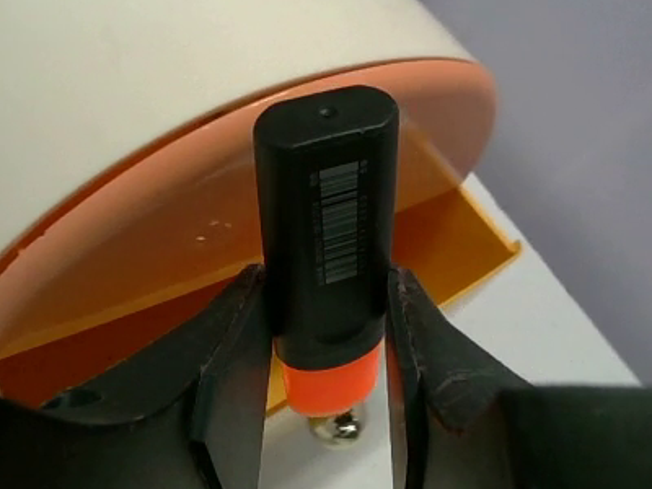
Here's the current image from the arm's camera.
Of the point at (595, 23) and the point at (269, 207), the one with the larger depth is the point at (595, 23).
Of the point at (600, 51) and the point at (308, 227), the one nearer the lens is the point at (308, 227).
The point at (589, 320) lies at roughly 57.2 cm from the camera.
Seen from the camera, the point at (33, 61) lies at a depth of 15.3 cm.
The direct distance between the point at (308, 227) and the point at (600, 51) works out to 53.1 cm.
